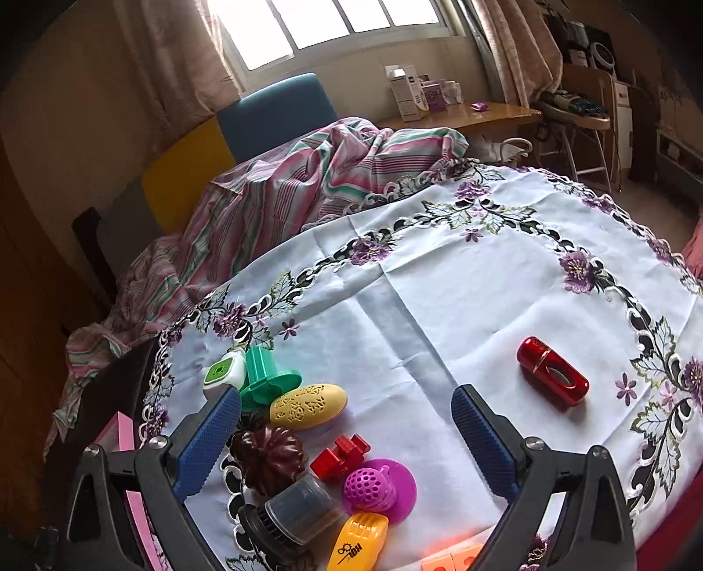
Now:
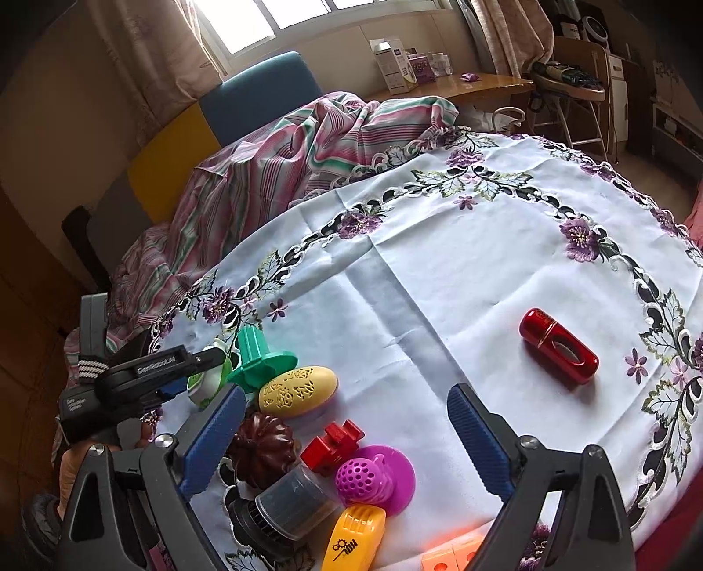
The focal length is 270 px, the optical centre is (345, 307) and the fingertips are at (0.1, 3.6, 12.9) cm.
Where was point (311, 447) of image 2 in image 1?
[320, 458]
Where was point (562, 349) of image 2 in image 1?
[556, 373]
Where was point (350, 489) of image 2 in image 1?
[358, 495]
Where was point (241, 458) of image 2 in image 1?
[251, 466]
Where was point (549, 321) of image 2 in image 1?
[544, 348]
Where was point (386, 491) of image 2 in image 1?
[390, 499]
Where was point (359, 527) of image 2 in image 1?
[364, 533]
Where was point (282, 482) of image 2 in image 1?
[292, 489]
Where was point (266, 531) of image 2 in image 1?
[274, 535]
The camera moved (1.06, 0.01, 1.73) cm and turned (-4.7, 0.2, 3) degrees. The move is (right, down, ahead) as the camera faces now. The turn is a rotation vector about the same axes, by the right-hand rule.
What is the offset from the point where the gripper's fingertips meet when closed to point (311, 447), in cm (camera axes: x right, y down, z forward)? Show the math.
Same point in image 1: (320, 458)
Lens distortion: too large to triangulate
Depth by eye ≈ 16.6 cm
Right of the camera ≈ -2.3 cm
Down from the camera ≈ 9.6 cm
Offset = (right, down, depth) − fingertips = (-2.3, 9.6, 16.6) − (0.1, 3.6, 12.9) = (-2.4, 6.0, 3.7) cm
Is that point where the fingertips would close? no
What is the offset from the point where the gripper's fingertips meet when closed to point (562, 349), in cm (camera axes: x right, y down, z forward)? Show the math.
Same point in image 1: (556, 373)
Lens distortion: too large to triangulate
Depth by eye ≈ 14.3 cm
Right of the camera ≈ 15.3 cm
Down from the camera ≈ 2.9 cm
Offset = (right, down, depth) − fingertips = (15.3, 2.9, 14.3) − (0.1, 3.6, 12.9) = (15.2, -0.7, 1.4) cm
Is that point where the fingertips would close? no
